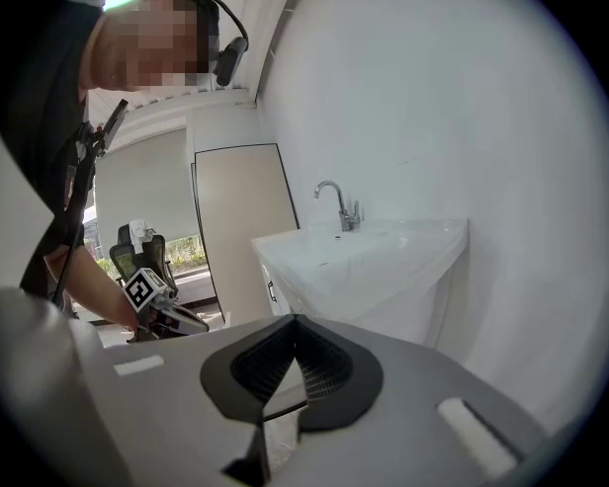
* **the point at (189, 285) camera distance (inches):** 62
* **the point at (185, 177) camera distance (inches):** 63
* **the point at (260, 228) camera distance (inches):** 53
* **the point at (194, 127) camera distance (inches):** 55
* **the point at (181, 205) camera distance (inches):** 64
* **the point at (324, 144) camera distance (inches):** 31
